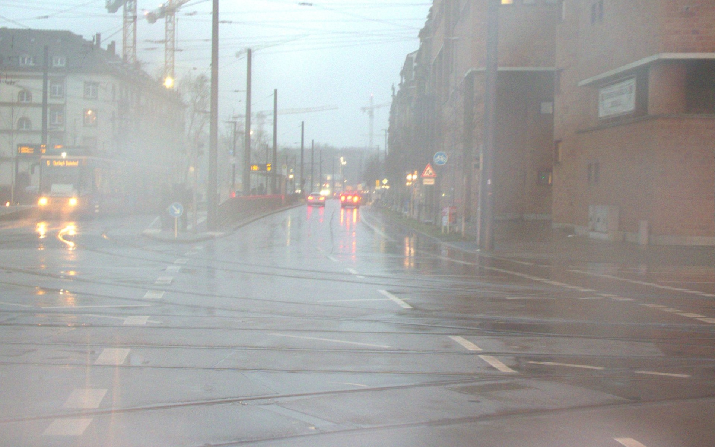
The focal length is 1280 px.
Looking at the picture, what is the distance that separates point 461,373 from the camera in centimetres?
1125

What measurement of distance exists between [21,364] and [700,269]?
1397 inches

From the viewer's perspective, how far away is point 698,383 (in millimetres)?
10972

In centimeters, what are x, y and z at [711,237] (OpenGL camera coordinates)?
(1214, -62, -4352)

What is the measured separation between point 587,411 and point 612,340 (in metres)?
4.63

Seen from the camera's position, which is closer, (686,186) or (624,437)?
(624,437)

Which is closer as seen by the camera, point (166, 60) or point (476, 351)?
point (476, 351)

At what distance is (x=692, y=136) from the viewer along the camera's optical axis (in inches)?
1716

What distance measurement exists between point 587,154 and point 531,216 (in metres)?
16.7

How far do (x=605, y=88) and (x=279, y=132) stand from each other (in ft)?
71.0

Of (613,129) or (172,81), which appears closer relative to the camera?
(172,81)

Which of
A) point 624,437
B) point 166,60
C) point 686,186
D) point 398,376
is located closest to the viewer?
point 624,437

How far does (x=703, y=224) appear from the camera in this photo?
143 ft

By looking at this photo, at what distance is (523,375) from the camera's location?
1121cm

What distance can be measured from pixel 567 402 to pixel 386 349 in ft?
10.7

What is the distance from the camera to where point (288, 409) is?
937 cm

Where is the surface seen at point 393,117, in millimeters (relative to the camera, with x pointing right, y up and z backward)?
(1706, 4567, -57659)

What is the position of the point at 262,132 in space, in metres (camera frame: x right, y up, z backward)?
(-2.68, 2.50, -37.06)

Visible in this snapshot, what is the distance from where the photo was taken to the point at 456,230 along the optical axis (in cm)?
5747

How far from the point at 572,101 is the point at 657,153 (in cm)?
1457

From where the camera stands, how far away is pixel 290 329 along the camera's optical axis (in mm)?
14570

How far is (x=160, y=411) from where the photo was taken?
30.2 feet

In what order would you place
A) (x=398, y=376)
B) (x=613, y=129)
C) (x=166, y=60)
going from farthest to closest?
(x=613, y=129), (x=166, y=60), (x=398, y=376)
